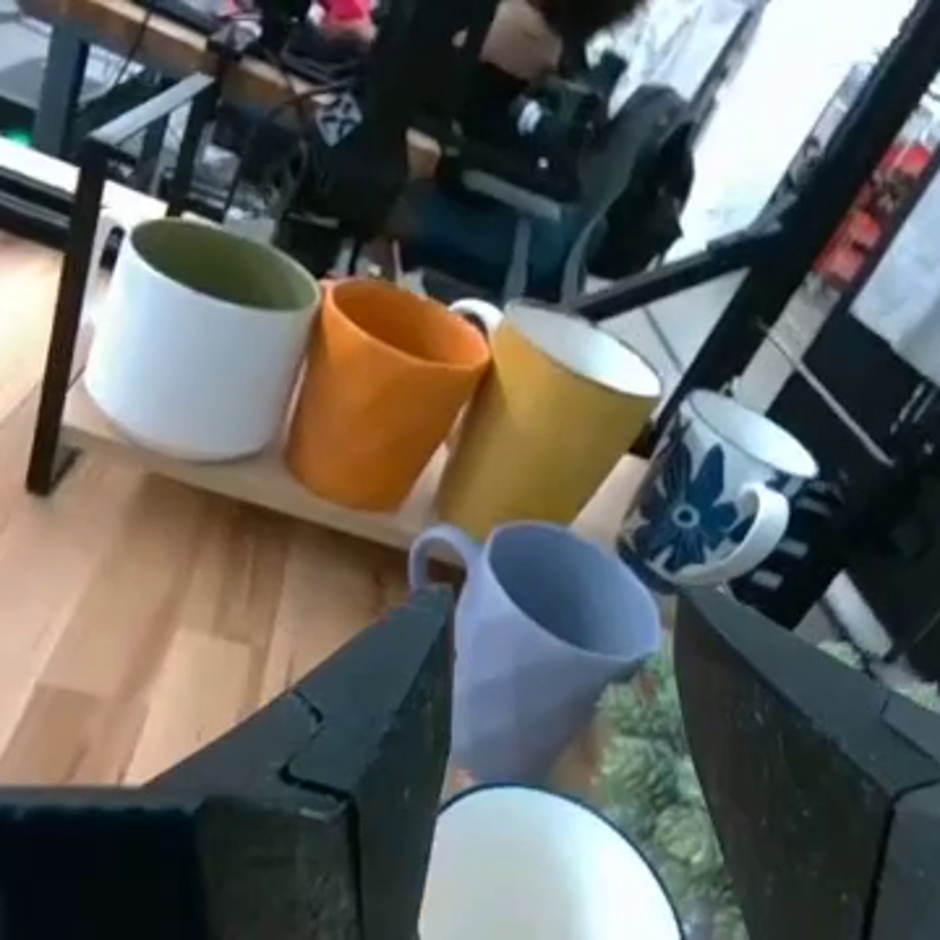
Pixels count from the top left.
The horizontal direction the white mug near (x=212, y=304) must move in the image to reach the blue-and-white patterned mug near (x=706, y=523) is right.
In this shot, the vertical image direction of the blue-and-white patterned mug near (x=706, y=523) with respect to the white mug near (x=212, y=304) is down.
